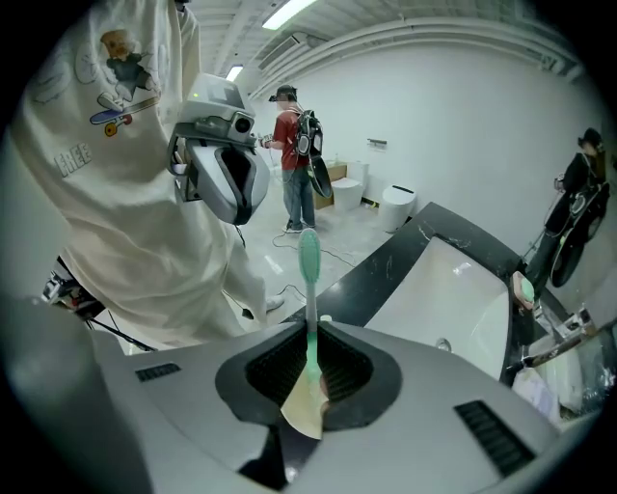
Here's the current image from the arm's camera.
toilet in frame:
yes
